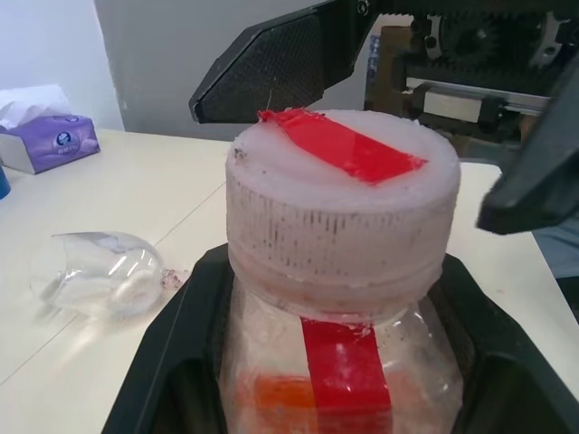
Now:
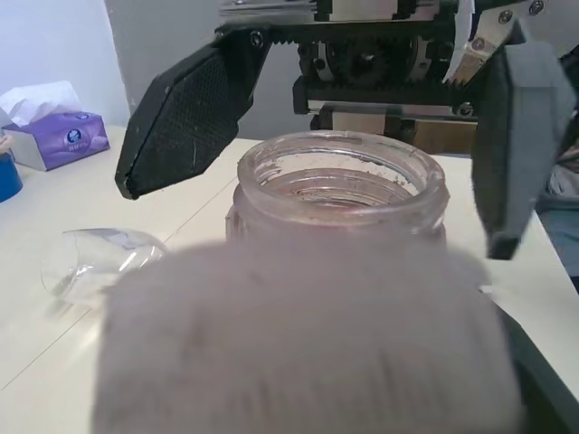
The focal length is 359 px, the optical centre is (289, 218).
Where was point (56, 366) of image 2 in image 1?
[43, 372]
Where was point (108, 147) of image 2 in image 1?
[98, 150]
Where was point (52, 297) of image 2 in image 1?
[40, 301]
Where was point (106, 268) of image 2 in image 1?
[95, 272]
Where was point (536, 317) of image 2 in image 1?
[522, 319]
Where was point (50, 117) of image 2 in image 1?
[39, 120]
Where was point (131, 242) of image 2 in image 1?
[121, 246]
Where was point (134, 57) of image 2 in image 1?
[125, 60]
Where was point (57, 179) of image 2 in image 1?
[45, 182]
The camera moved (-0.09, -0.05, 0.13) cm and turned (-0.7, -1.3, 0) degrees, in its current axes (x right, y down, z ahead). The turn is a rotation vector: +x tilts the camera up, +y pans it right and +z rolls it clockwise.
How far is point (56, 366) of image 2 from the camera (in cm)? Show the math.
Same point in image 1: (43, 372)
Lens distortion: small
Without the rotation = (43, 372) rotated by (0.7, 1.3, 0) degrees = (56, 365)
Disparity in y = 365 - 366 = -1 px, too small to triangulate
Depth by eye ≈ 24.9 cm
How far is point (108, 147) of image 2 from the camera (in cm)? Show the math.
Same point in image 1: (98, 150)
Lens distortion: small
Without the rotation = (98, 150) rotated by (0.7, 1.3, 0) degrees = (108, 146)
Disparity in y = 146 - 147 = -1 px, too small to triangulate
Depth by eye ≈ 63.2 cm
